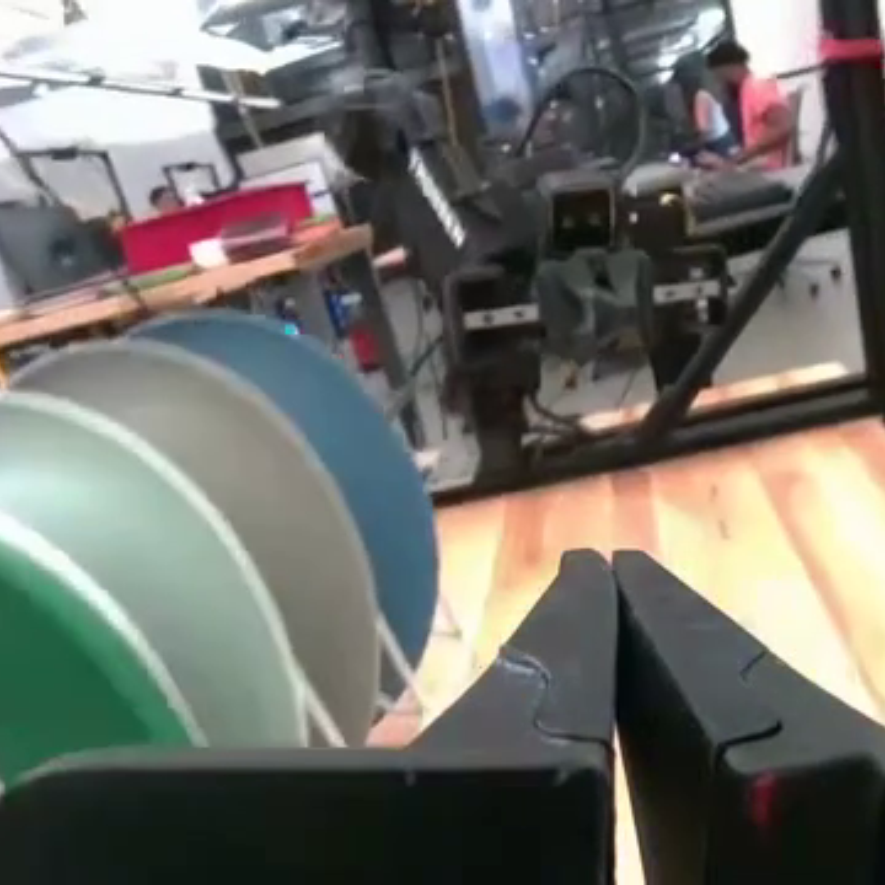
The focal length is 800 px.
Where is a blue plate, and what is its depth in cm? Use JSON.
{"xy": [281, 360], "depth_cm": 41.4}
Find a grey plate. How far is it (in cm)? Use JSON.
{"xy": [173, 394], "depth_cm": 34.7}
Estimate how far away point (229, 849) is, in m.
0.04
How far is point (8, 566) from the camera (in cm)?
23.3
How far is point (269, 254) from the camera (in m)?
2.60
